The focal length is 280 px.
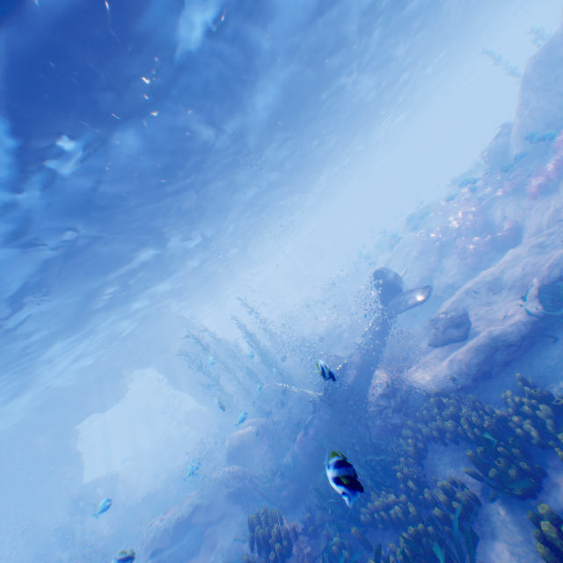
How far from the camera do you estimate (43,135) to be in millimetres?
7078

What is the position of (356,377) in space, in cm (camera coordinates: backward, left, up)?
(-1155, -309, -395)

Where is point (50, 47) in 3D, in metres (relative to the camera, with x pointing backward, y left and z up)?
(-5.83, 4.78, 4.85)

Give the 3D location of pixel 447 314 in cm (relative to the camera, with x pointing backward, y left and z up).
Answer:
(-991, -584, -116)

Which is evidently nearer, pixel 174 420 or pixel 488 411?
pixel 488 411

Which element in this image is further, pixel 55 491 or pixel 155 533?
pixel 55 491

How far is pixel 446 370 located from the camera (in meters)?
8.63

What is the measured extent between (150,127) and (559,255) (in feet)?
44.3

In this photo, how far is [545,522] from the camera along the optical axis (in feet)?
13.1

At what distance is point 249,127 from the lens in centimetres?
1341

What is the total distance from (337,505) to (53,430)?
2808 cm

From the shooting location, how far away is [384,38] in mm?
16188

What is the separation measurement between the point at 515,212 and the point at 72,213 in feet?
64.6

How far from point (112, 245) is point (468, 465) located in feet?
49.0

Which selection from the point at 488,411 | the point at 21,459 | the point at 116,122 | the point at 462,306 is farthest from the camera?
the point at 21,459

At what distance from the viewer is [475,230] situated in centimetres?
1775

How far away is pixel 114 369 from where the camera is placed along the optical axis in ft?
88.0

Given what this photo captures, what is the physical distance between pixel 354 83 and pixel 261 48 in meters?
10.5

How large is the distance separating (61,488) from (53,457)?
2796 millimetres

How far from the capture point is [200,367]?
20.5 meters

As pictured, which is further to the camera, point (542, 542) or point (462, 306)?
point (462, 306)

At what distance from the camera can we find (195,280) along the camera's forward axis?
1094 inches

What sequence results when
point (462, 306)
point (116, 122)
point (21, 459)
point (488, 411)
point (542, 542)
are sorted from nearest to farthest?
point (542, 542) < point (488, 411) < point (116, 122) < point (462, 306) < point (21, 459)
